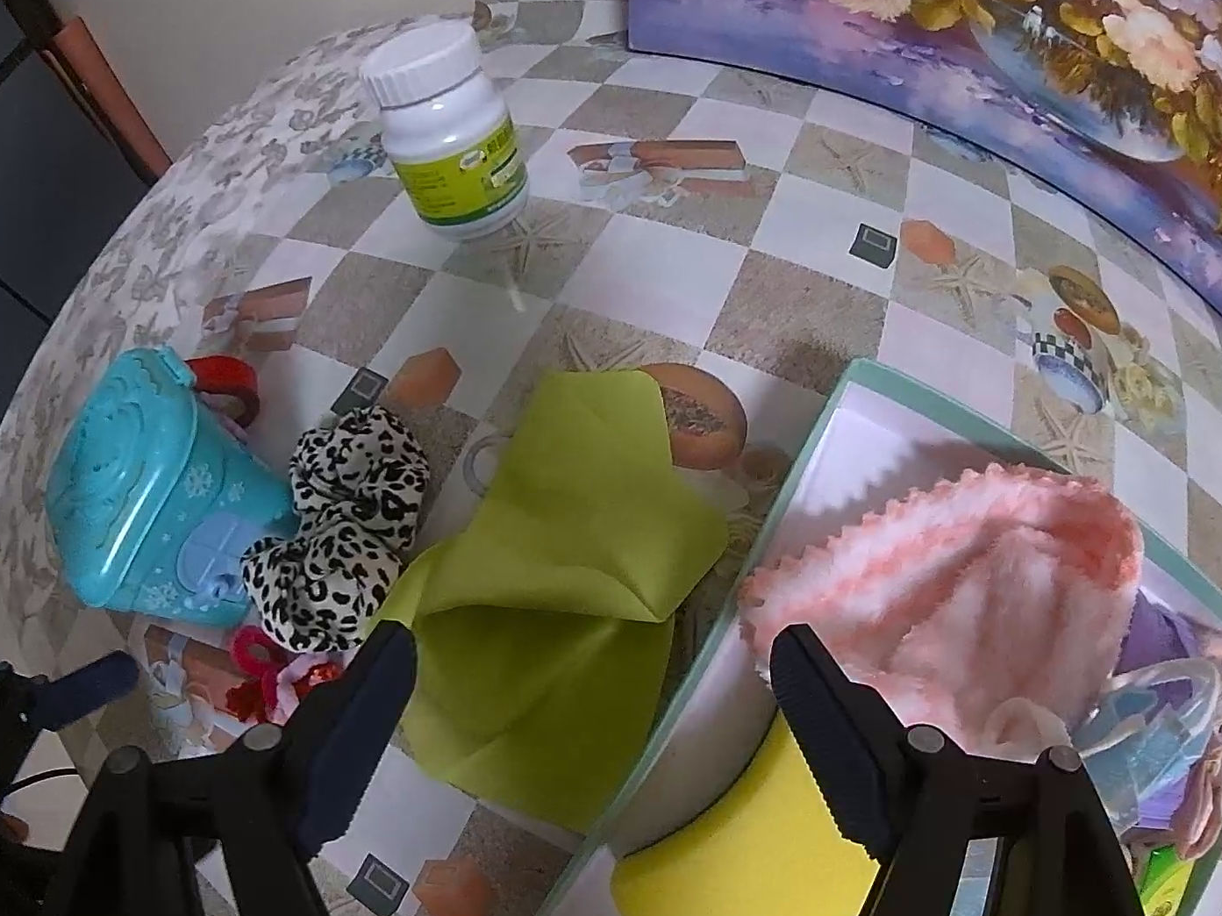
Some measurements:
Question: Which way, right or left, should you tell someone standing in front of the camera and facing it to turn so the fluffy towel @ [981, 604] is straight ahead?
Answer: Left.

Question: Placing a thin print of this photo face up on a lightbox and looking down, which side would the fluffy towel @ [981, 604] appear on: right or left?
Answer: Right.

